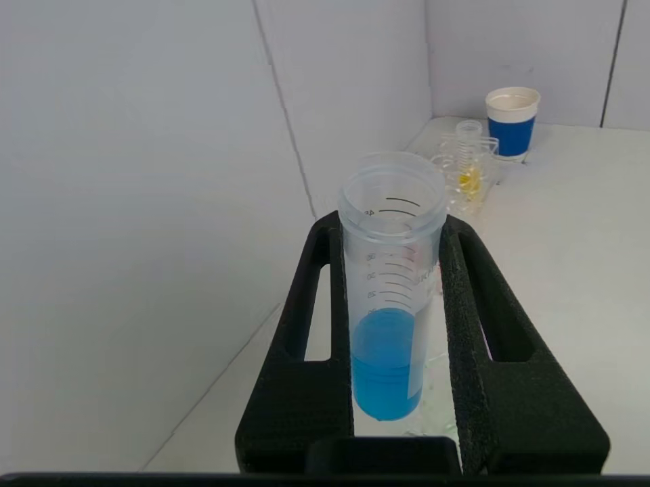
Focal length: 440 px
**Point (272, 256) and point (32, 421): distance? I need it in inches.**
10.8 inches

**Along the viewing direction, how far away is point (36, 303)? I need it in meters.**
I'd say 0.316 meters.

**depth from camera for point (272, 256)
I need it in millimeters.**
Somewhere near 530 millimeters.

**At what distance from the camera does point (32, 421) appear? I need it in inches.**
Roughly 12.9 inches.

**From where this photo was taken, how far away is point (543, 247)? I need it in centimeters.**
It's 53.3 centimeters away.

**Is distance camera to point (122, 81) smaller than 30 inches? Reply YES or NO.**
YES

